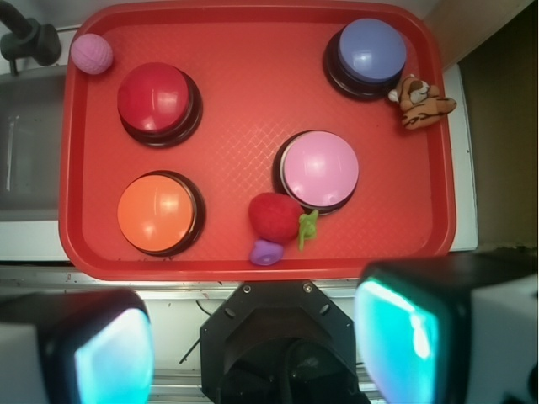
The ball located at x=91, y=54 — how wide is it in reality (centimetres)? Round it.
4 cm.
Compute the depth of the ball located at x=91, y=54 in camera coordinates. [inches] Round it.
10 in.
